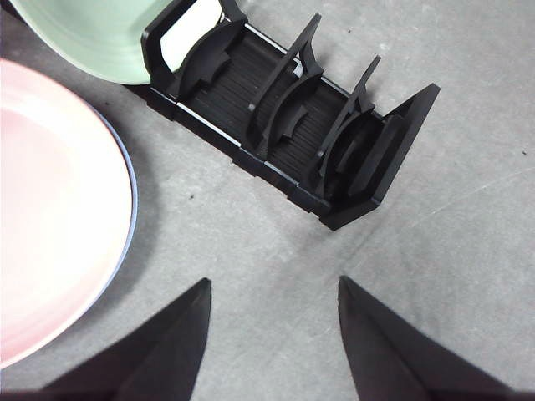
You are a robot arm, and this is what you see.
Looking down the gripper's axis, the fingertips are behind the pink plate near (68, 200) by 15.1 centimeters.
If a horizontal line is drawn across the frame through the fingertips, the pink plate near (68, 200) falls above it.
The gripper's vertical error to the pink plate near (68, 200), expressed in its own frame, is 2.8 centimeters down.
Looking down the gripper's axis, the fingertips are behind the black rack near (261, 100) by 15.9 centimeters.
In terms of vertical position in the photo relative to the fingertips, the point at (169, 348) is further down.
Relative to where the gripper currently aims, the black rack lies 0.9 centimeters left and 4.2 centimeters up.
